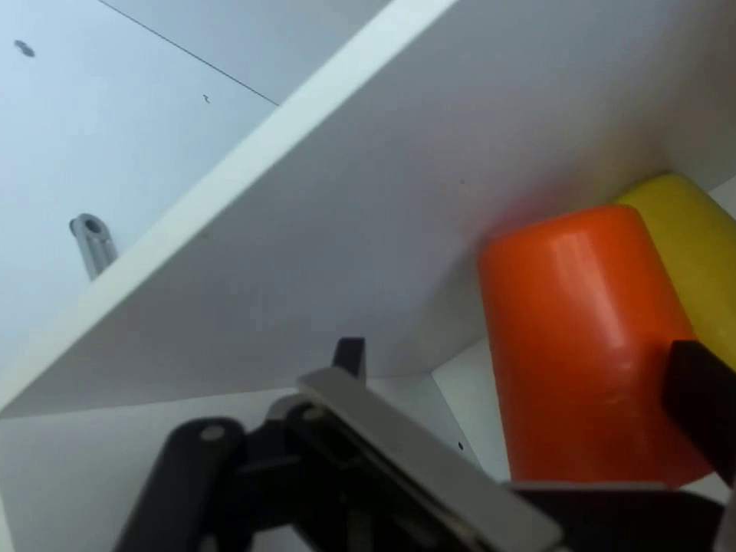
(1) Need depth of point (103, 435) from the camera. Give it in millimeters. No need to be exact. Number only.
Solution: 174
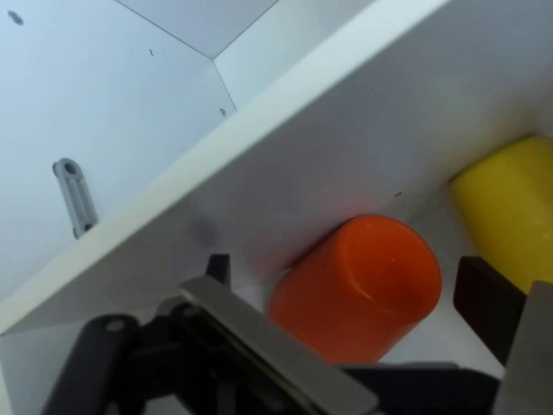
(2) Need depth of the top shelf at (263, 196) from the camera. Give it in millimeters. No need to be exact. Number only.
Solution: 131
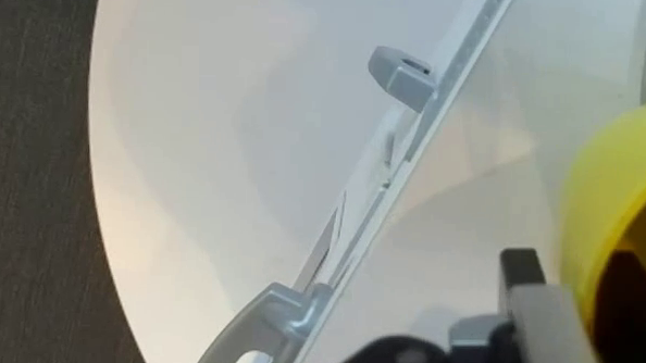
(3) Need depth of point (32, 52) from the camera. Give it in millimeters. No need to be exact. Number only.
Solution: 1376
